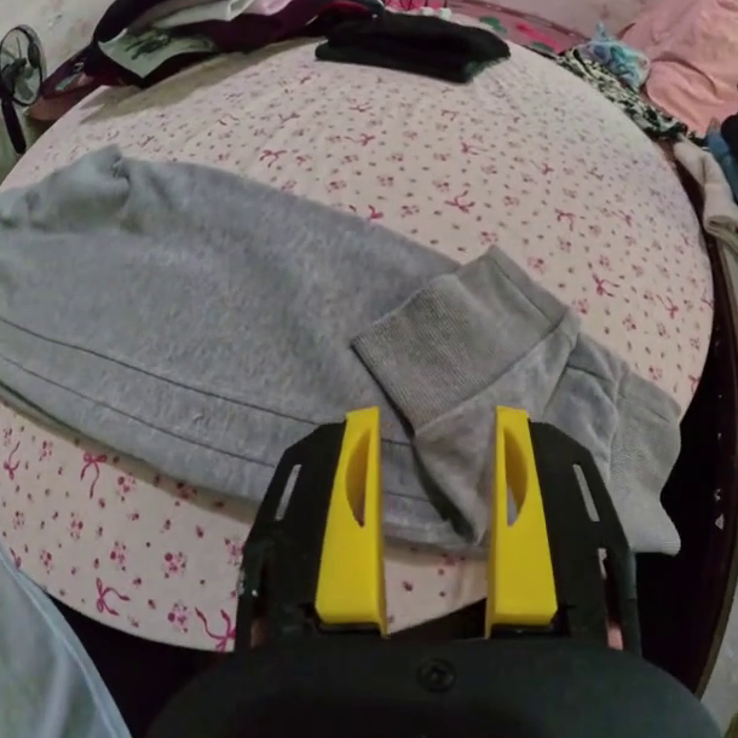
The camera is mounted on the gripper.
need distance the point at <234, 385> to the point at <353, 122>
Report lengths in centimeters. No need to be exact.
40 cm
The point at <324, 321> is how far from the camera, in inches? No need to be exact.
11 in
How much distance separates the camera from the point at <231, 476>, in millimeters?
222 mm
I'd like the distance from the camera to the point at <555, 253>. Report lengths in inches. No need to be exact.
13 in
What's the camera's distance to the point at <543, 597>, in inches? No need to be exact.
2 in
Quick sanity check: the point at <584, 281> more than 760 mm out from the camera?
nope
